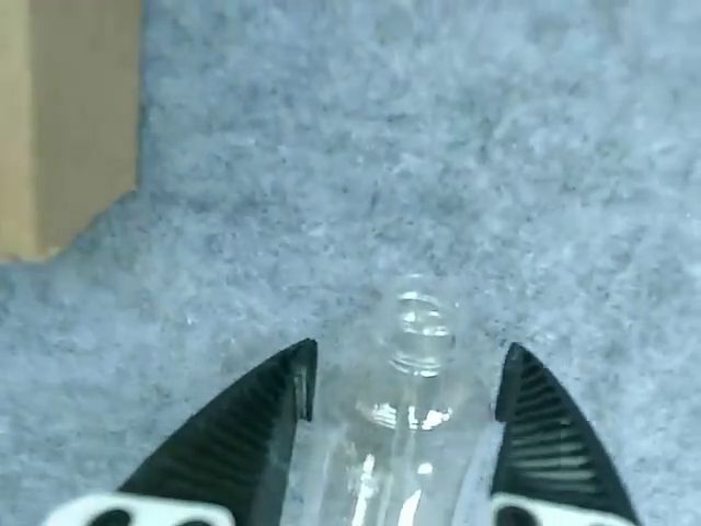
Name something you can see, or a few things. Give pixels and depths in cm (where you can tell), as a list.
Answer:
- capless clear bottle (421,330)
- cardboard box (67,122): 7.8 cm

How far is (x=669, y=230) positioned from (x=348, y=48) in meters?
0.084

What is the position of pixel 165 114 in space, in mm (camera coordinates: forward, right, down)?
(109, -43, -33)

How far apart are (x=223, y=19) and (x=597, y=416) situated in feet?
0.453

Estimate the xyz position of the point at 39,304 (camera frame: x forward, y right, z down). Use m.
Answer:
(0.132, -0.086, 0.011)

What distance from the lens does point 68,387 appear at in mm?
144

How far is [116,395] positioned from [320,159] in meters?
0.093

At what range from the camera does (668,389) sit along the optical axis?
134mm

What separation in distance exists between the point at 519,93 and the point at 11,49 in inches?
3.52

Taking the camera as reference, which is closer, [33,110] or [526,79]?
[33,110]

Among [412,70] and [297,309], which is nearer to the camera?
[412,70]

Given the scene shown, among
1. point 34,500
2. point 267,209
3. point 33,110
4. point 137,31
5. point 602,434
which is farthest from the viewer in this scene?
point 34,500

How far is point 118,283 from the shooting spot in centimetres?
12.8

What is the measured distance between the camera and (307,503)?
14.9 cm

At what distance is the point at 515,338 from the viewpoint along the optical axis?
13.0 centimetres

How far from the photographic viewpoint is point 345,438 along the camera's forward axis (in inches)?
5.44

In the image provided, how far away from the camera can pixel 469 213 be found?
116mm

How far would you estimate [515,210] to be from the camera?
11.5cm
